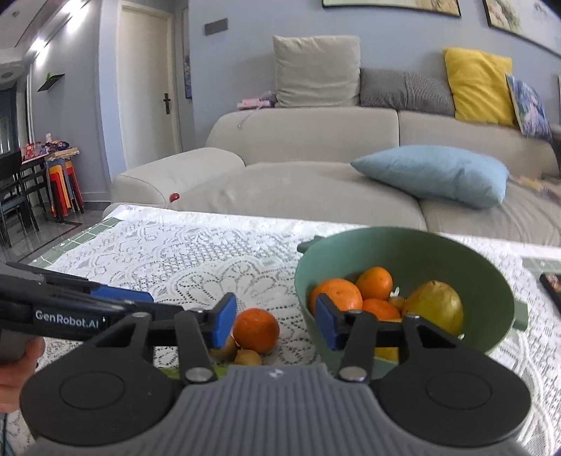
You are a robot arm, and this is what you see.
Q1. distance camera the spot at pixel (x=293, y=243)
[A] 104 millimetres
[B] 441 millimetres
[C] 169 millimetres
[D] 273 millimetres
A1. [B]

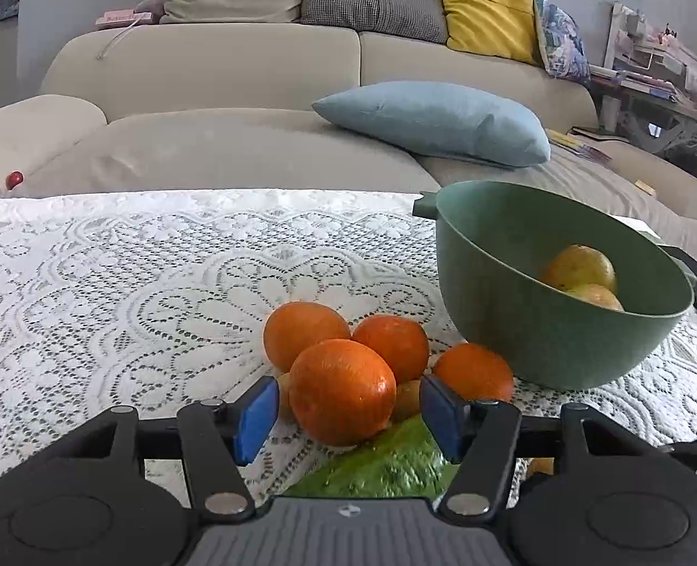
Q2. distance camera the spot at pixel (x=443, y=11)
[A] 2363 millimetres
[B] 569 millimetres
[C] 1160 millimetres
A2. [C]

